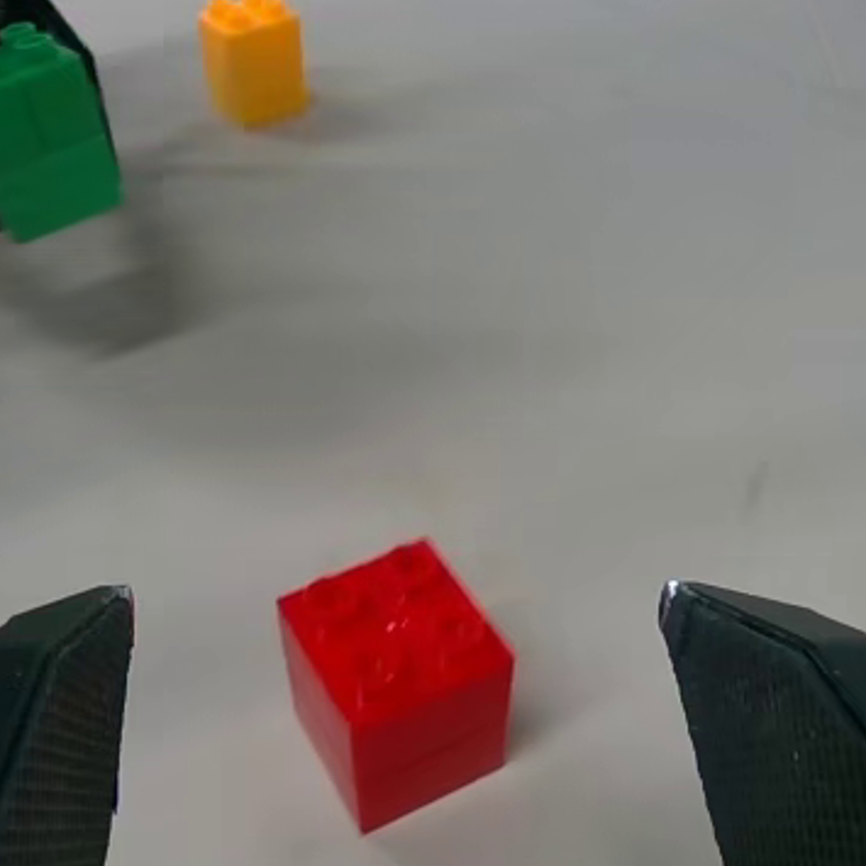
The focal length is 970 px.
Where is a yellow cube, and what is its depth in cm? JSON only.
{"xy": [252, 52], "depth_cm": 36.3}
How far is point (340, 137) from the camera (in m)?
0.37
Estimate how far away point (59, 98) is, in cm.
23.1
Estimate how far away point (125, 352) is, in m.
0.28
